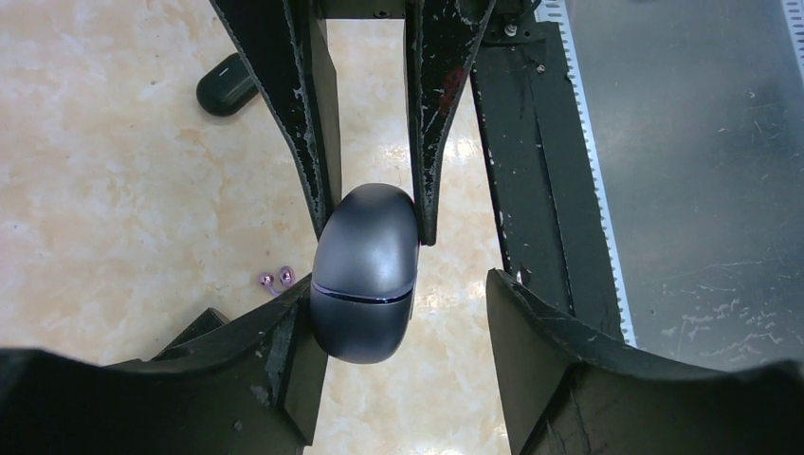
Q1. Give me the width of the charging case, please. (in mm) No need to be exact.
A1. 27 mm

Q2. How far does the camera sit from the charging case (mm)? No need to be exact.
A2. 101 mm

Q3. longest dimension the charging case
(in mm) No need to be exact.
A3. 51 mm

